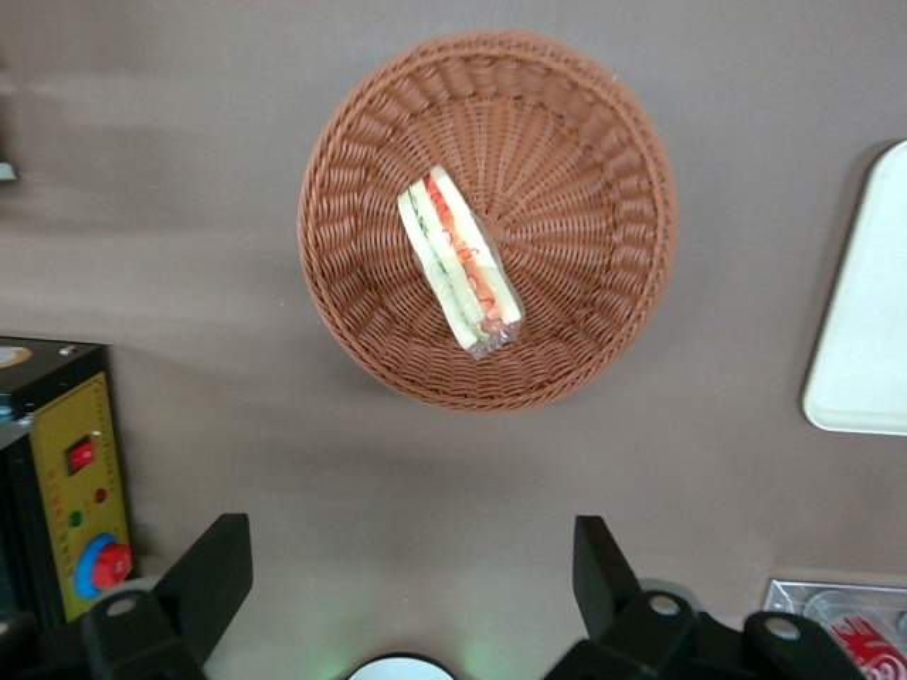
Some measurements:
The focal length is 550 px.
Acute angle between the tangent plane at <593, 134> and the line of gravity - 32°
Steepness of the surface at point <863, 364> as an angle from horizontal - 1°
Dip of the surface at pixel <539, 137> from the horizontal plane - 6°
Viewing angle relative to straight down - 18°
